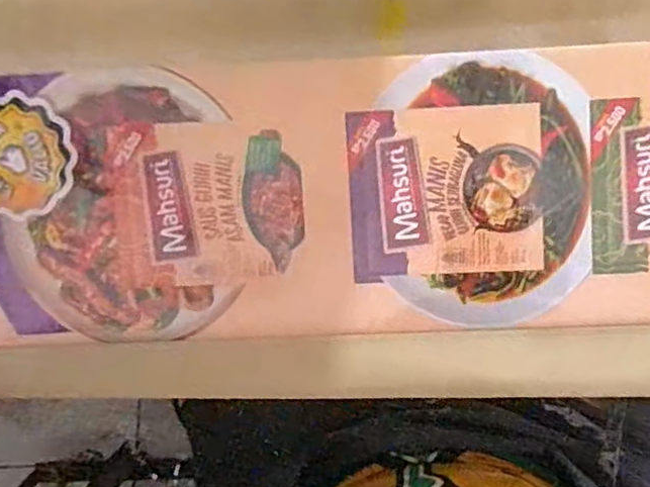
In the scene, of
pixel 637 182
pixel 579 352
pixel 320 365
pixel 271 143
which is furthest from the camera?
pixel 320 365

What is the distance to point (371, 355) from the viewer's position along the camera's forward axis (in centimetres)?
38.5

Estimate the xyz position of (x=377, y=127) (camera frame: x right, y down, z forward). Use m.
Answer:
(0.026, -0.051, 0.270)

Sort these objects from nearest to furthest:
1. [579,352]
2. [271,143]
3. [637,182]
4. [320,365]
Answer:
[637,182] → [271,143] → [579,352] → [320,365]

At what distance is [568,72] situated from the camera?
0.817 ft

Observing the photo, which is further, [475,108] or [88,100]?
[88,100]

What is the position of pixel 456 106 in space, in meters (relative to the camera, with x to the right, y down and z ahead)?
(0.060, -0.061, 0.262)

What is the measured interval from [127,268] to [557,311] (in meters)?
0.200

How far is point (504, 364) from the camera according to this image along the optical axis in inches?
13.81

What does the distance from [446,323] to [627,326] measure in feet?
0.273

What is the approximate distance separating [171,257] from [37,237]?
63 millimetres

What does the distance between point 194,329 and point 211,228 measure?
0.159 feet

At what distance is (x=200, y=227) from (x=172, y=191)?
0.021 m

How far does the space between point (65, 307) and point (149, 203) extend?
0.208 ft

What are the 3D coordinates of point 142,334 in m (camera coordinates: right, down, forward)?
(-0.082, 0.044, 0.299)

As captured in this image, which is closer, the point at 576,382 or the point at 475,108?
the point at 475,108

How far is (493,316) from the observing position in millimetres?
260

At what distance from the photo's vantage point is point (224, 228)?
11.35 inches

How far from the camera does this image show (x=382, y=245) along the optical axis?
27.2 cm

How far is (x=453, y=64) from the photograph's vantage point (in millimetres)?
260

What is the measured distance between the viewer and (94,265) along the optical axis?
302mm

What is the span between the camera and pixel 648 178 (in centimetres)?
24.2

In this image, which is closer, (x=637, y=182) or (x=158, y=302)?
(x=637, y=182)
